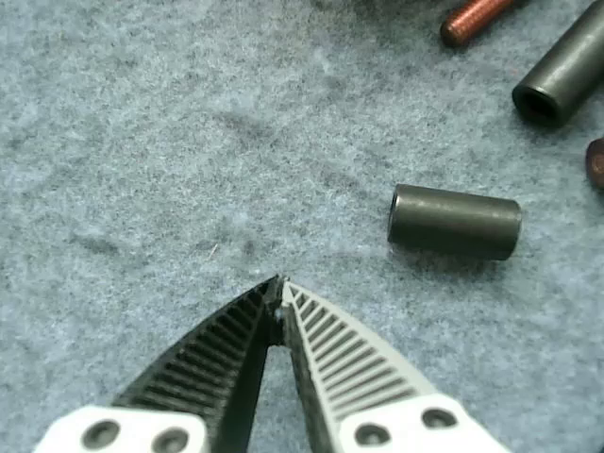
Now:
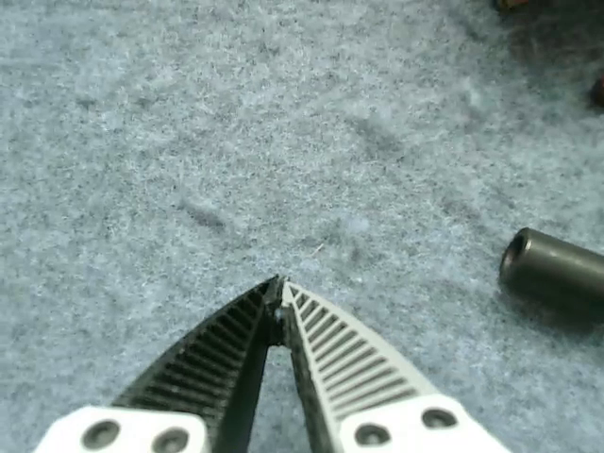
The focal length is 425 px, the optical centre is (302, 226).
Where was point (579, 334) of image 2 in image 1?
[473, 273]
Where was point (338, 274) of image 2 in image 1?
[238, 270]
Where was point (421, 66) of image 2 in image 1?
[275, 47]
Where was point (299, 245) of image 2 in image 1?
[195, 251]
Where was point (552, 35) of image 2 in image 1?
out of view
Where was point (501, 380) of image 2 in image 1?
[410, 336]
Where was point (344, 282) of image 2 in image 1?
[245, 277]
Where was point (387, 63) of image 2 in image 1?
[242, 51]
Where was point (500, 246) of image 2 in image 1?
[384, 207]
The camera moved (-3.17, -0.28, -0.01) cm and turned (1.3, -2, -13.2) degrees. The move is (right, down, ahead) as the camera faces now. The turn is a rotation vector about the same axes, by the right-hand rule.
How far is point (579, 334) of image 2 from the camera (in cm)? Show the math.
Match in image 1: (473, 273)
Lens distortion: small
Corrected for the turn = (473, 273) rotated by (-1.3, 2, 13.2) degrees = (474, 324)
Shift in x = 474 − 579 = -105 px
Pixels from centre = 474 − 302 = 172 px
Depth = (focal length × move right − pixels from centre × move ahead) ÷ shift = (425 × (-3.17) − 172 × (-0.01)) ÷ (-105) = (-1347.25 − (-1.72)) ÷ (-105) = -1345.53 ÷ (-105) = 12.8 cm
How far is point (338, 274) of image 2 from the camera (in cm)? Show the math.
Match in image 1: (238, 270)
Lens distortion: small
Corrected for the turn = (238, 270) rotated by (-1.3, 2, 13.2) degrees = (243, 265)
Shift in x = 243 − 338 = -95 px
Pixels from centre = 243 − 302 = -59 px
Depth = (focal length × move right − pixels from centre × move ahead) ÷ shift = (425 × (-3.17) − (-59) × (-0.01)) ÷ (-95) = (-1347.25 − 0.59) ÷ (-95) = -1347.84 ÷ (-95) = 14.2 cm
